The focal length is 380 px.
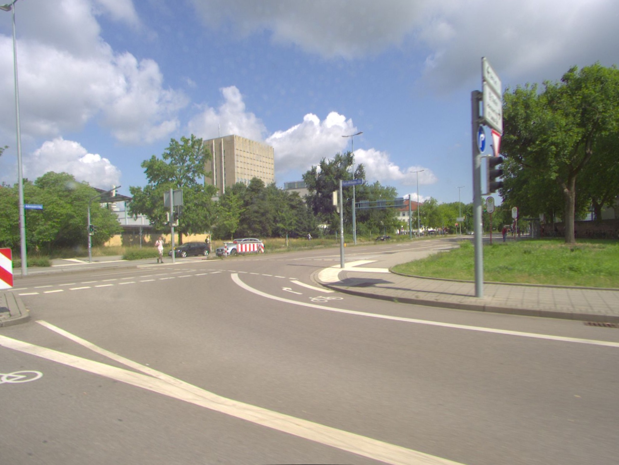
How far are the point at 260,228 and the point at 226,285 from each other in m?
54.8

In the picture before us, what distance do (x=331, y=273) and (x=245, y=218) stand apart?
5282 cm

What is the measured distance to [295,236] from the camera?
79398 millimetres

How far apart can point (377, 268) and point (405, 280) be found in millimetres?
3470

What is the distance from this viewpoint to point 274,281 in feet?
41.7

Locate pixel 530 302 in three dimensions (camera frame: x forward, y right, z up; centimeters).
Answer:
(825, 481, -146)

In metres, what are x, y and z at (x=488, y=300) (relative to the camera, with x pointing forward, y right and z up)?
(8.54, 4.03, -1.47)

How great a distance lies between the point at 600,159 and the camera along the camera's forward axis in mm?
42220

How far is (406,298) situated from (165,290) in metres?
6.85

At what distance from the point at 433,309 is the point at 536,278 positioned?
4.61m

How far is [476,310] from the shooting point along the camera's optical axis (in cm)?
808

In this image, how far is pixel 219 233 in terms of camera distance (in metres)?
70.1

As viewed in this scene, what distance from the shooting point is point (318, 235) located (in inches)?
2997

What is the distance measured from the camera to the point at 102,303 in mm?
9085

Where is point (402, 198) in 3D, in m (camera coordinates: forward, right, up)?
(67.04, 16.34, 5.73)

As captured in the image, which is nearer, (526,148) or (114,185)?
(526,148)

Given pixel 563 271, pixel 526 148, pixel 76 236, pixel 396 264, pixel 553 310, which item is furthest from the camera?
pixel 76 236

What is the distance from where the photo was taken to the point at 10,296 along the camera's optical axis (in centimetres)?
928

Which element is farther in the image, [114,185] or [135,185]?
[135,185]

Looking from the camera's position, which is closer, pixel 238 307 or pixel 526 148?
pixel 238 307

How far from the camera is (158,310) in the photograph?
813 centimetres

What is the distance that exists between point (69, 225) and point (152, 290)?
3253 centimetres

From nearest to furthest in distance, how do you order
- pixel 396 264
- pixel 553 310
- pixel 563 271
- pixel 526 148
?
1. pixel 553 310
2. pixel 563 271
3. pixel 396 264
4. pixel 526 148
